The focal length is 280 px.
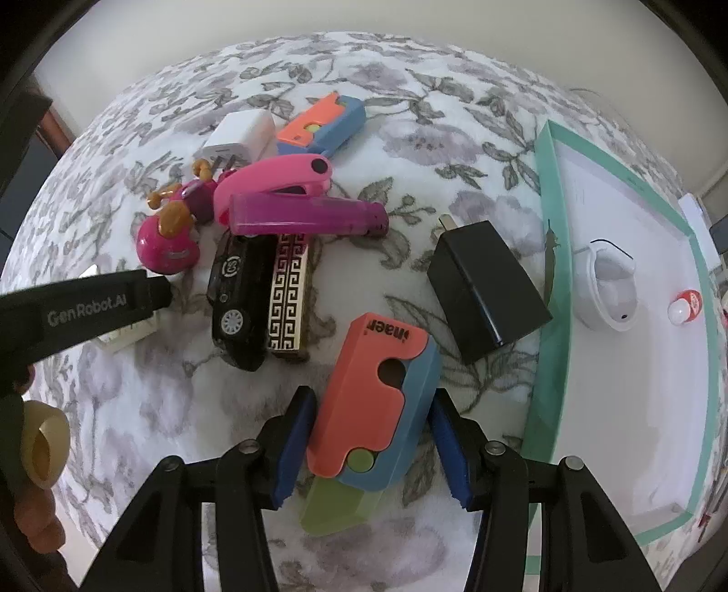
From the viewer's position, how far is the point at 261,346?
0.358ft

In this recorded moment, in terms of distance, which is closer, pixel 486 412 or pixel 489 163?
pixel 486 412

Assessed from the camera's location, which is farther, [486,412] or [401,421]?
[486,412]

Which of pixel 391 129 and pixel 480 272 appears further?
pixel 391 129

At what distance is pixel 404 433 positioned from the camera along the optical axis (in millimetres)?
100

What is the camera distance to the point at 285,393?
0.408ft

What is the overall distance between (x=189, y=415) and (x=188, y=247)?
0.091 meters

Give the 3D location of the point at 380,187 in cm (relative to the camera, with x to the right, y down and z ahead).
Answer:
(0.7, -8.1, 15.7)

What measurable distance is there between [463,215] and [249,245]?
0.120 metres

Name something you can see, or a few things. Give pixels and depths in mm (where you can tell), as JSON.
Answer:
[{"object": "black toy car", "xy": [239, 296], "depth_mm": 104}, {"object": "white wristband", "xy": [610, 292]}, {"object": "gold-patterned lighter", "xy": [289, 296], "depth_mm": 116}, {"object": "purple lighter", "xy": [305, 216], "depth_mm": 115}, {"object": "black charger", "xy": [487, 292], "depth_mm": 97}]

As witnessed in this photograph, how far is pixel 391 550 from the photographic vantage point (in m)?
0.102

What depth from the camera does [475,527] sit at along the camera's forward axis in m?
0.105

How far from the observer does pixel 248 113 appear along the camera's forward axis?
0.150 metres

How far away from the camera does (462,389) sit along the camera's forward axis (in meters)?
0.125

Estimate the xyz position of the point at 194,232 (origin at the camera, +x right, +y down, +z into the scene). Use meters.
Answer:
(-0.101, -0.052, 0.134)

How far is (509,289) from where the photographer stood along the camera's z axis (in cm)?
9.7

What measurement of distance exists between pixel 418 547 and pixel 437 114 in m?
0.294

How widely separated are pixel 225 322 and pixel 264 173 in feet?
0.218
